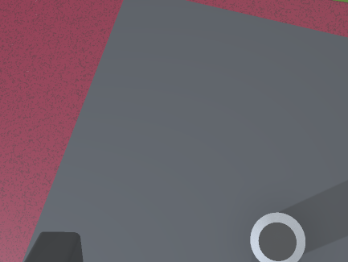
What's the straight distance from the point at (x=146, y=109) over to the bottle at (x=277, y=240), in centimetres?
Roughly 23.3 centimetres.

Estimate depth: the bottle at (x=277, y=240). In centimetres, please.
That's 34.9 centimetres.

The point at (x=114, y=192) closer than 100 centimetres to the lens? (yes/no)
Yes.

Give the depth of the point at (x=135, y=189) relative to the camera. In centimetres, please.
50.0 centimetres from the camera.

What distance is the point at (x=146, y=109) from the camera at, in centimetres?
The point at (x=146, y=109) sits about 51.8 centimetres away.

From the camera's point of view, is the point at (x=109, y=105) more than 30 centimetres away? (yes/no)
Yes.

